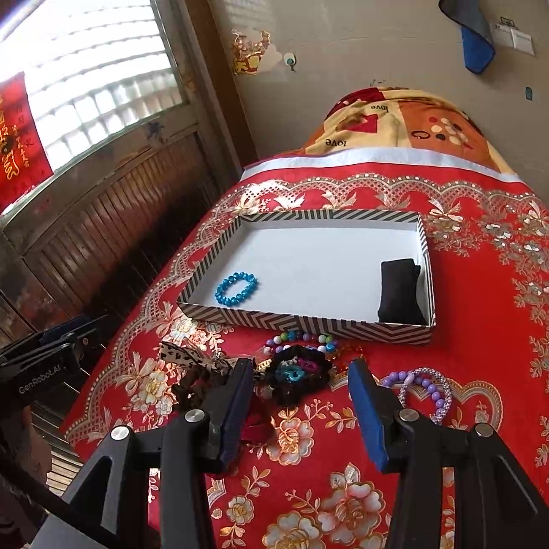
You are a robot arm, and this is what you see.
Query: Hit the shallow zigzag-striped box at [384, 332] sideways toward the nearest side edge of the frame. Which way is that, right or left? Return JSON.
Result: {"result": "right"}
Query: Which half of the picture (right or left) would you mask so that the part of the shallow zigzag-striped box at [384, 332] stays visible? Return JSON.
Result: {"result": "left"}
